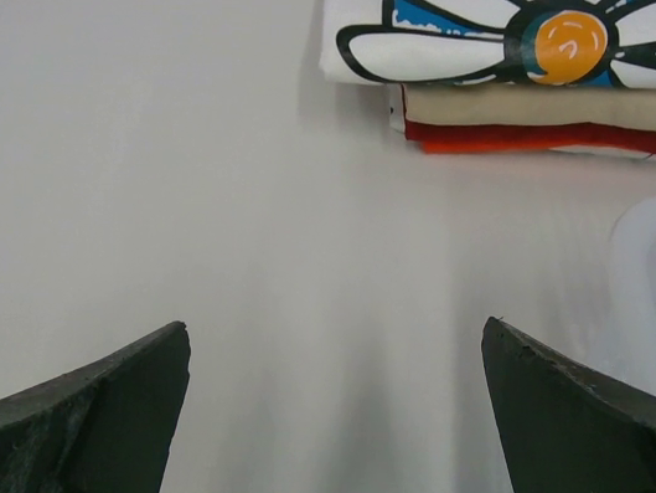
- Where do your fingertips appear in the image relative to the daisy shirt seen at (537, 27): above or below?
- below
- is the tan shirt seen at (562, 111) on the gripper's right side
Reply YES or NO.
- YES
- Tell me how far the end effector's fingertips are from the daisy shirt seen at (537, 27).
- approximately 209 mm
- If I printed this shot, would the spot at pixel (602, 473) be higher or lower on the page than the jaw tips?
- lower
